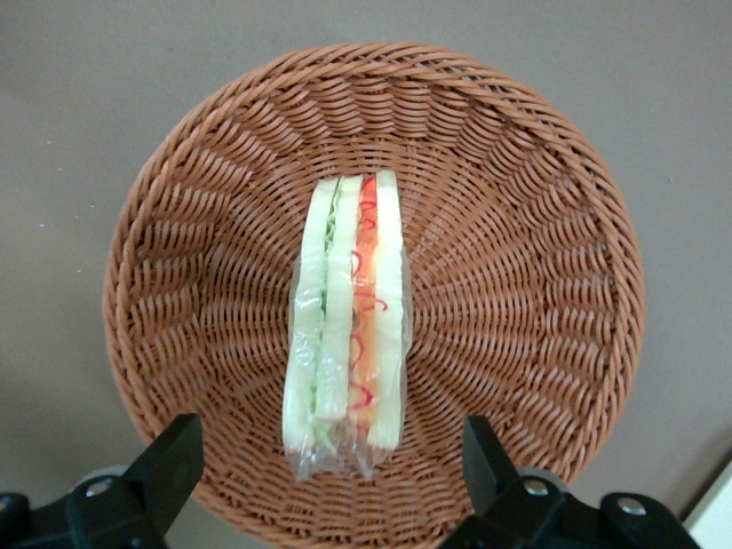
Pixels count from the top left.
* **more distant: the spot at x=469, y=448 or the basket at pixel x=206, y=229:** basket at pixel x=206, y=229
* **the basket at pixel x=206, y=229 → the spot at x=711, y=175 length (centimeters):** 32.0
* **the spot at x=711, y=175 depth estimate (centimeters):** 28.1
* **camera range to the spot at x=647, y=33 (centimeters):** 26.7
* **the spot at x=195, y=209 distance from lens (centimeters):** 25.5
